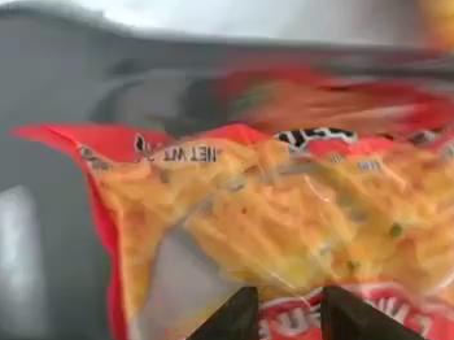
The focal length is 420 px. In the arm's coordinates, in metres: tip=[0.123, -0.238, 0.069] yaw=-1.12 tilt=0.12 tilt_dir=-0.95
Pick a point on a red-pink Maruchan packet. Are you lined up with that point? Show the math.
Red-pink Maruchan packet: pixel (326, 217)
Spot straight below the gripper: (290, 306)
Error right in the image ≈ 0.007 m
Error up in the image ≈ 0.024 m
Image right, in the arm's axes = (cos(yaw), sin(yaw)) = (cos(-1.12), sin(-1.12)) = (0.436, -0.900)
Image up, in the arm's axes = (-sin(yaw), cos(yaw)) = (0.900, 0.436)
Move = error right × image right + error up × image up = 0.007 × (0.436, -0.900) + 0.024 × (0.900, 0.436) = (0.025, 0.004) m
New position = tip + move = (0.123, -0.238) + (0.025, 0.004) = (0.148, -0.234) m
Distance to move = √(0.025² + 0.004²) = 0.025 m
Lined up (within 0.02 m)? 0.025 ≥ 0.02, so no
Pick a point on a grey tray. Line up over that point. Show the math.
Grey tray: pixel (3, 191)
Spot straight below the gripper: (290, 306)
Error right in the image ≈ -0.102 m
Error up in the image ≈ 0.015 m
Image right, in the arm's axes = (cos(yaw), sin(yaw)) = (cos(-1.12), sin(-1.12)) = (0.436, -0.900)
Image up, in the arm's axes = (-sin(yaw), cos(yaw)) = (0.900, 0.436)
Move = error right × image right + error up × image up = -0.102 × (0.436, -0.900) + 0.015 × (0.900, 0.436) = (-0.031, 0.098) m
New position = tip + move = (0.123, -0.238) + (-0.031, 0.098) = (0.092, -0.140) m
Distance to move = √((-0.031)² + 0.098²) = 0.103 m
Lined up to begin with (within 0.02 m)? 0.103 ≥ 0.02, so no
